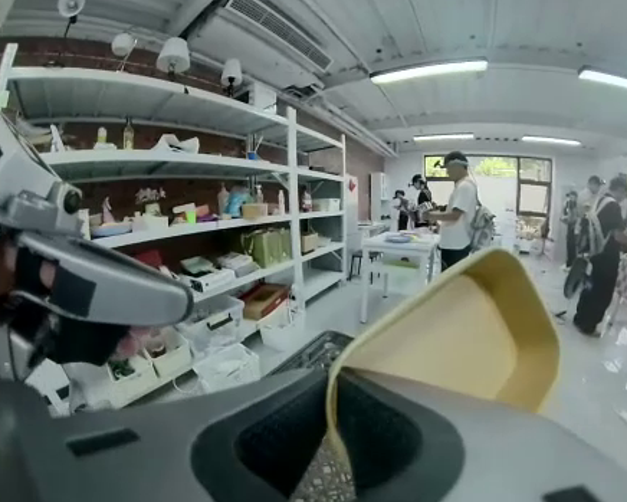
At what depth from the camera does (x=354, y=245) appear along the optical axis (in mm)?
3153

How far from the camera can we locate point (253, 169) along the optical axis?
1.658 m

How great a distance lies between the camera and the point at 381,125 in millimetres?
4045

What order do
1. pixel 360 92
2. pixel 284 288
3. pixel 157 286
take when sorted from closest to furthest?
1. pixel 157 286
2. pixel 284 288
3. pixel 360 92

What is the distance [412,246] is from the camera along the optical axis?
1.593m

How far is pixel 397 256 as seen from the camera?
1896mm

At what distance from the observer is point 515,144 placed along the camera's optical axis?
368.3cm

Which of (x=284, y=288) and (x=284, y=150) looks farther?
(x=284, y=150)

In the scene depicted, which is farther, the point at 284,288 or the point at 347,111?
the point at 347,111

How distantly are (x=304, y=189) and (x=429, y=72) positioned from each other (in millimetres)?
1996

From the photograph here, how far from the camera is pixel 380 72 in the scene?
1.867m

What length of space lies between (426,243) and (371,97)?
287.7 cm

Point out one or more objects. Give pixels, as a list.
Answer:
- container (468, 334)

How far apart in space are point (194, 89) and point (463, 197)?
1956mm

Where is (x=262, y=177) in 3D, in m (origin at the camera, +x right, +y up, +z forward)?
(-0.564, 0.806, 2.310)

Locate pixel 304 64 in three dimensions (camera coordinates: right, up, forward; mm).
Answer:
(-131, 2004, 1932)

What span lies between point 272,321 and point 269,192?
147.8 centimetres

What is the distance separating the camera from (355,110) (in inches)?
143.26
